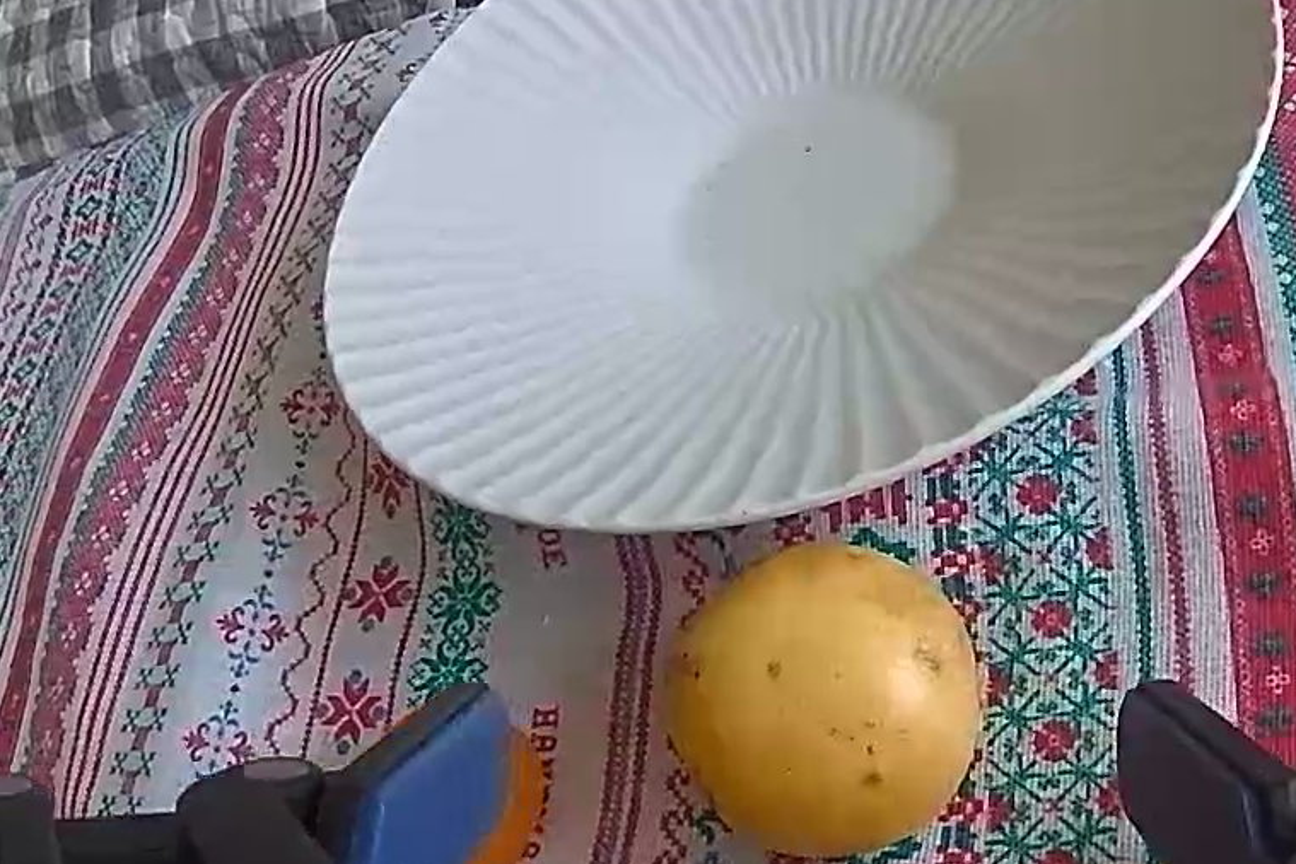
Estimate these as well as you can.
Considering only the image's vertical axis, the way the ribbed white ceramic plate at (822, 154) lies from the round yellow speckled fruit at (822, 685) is up.
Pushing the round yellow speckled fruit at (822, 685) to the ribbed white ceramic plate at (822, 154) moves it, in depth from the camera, farther
